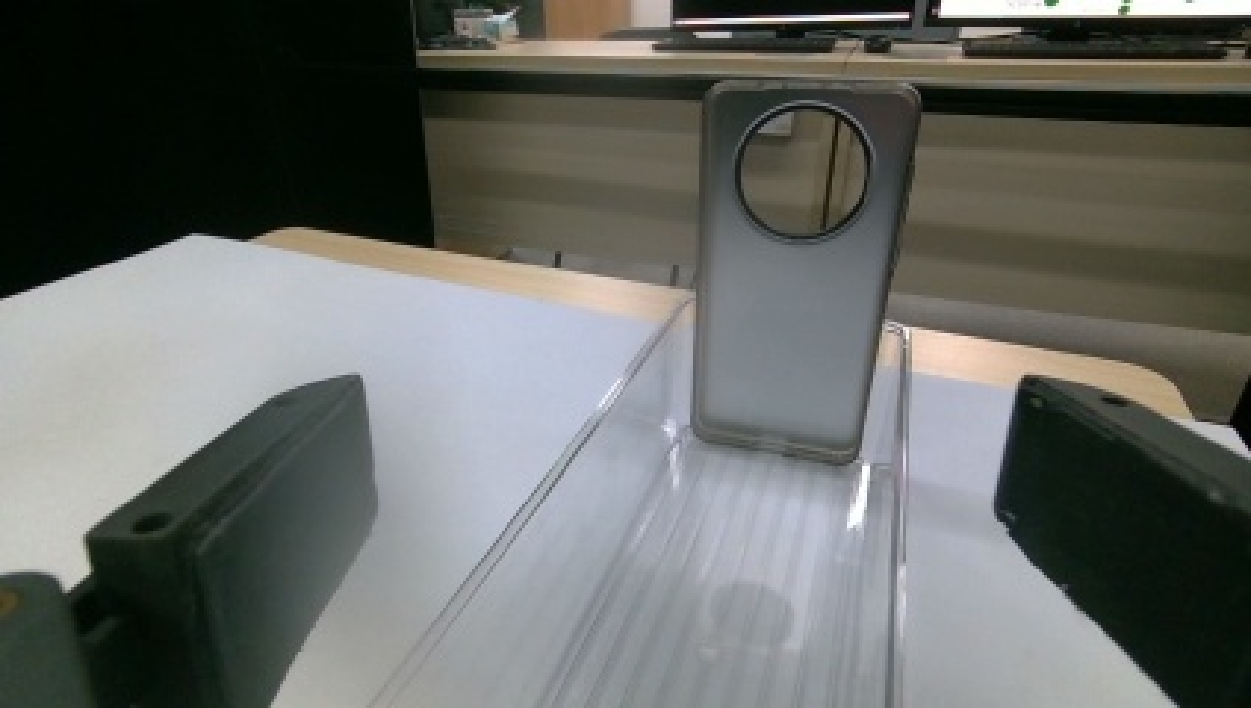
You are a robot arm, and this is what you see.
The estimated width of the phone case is 8.0 centimeters.
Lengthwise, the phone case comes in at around 16.3 centimeters.
